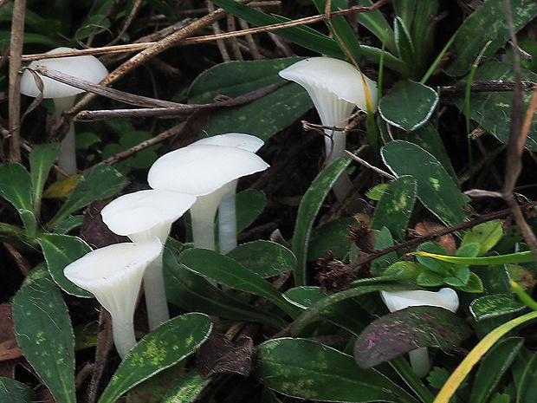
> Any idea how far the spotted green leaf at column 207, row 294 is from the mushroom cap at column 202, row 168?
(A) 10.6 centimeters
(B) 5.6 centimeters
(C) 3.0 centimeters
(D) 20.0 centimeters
(C) 3.0 centimeters
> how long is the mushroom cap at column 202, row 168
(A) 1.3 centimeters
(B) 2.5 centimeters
(B) 2.5 centimeters
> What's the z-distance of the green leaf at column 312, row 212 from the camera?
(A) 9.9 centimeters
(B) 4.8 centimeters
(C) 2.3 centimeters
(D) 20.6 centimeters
(D) 20.6 centimeters
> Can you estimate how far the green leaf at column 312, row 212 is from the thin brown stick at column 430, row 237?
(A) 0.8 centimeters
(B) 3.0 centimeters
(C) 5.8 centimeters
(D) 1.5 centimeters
(B) 3.0 centimeters
